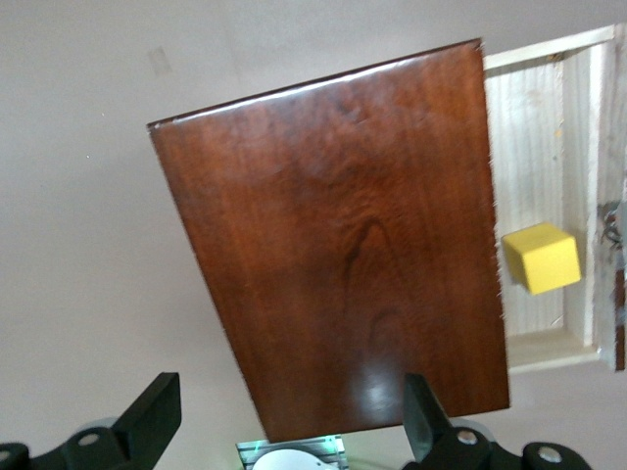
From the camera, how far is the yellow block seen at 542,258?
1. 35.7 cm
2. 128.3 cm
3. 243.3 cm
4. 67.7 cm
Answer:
1
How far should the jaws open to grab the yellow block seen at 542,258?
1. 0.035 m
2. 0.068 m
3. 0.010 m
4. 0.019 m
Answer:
2
